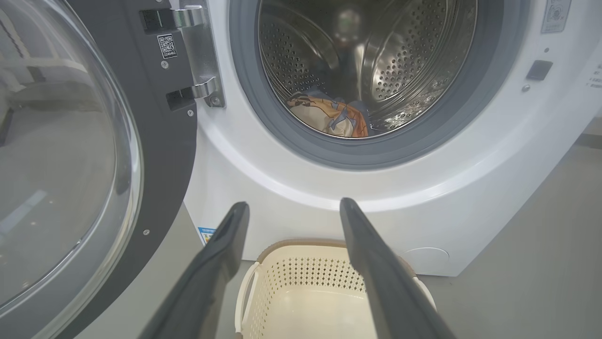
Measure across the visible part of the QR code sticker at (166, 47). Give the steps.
Real size ~ 2.1 cm
Edges: (164, 34), (169, 57)
Size in the image = sqrt((169 - 164)**2 + (57 - 34)**2) = 24 px
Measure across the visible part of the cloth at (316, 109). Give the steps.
Real size ~ 18.9 cm
Edges: (287, 100), (367, 125)
Size in the image = sqrt((367 - 287)**2 + (125 - 100)**2) = 84 px
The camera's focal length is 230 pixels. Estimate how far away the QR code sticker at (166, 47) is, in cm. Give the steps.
Depth = focal length * real size / size in the image = 230 * 2.1 / 24 = 20.1 cm
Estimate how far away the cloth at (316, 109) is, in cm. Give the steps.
Depth = focal length * real size / size in the image = 230 * 18.9 / 84 = 51.8 cm
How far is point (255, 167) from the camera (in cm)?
37.5
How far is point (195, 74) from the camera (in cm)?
27.7
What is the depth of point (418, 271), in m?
0.49
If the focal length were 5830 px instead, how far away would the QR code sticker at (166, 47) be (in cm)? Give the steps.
Depth = focal length * real size / size in the image = 5830 * 2.1 / 24 = 510.1 cm
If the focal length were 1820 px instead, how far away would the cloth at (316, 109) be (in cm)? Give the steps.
Depth = focal length * real size / size in the image = 1820 * 18.9 / 84 = 409.5 cm
